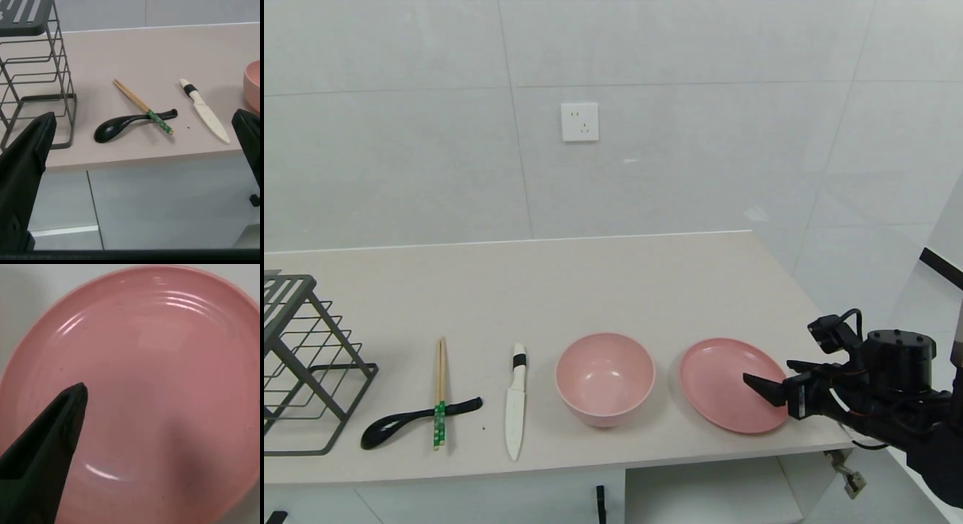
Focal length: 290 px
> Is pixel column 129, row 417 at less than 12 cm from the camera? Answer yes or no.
No.
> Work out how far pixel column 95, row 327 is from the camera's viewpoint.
Approx. 22 cm.
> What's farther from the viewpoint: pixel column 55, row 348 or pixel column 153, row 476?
Pixel column 55, row 348.
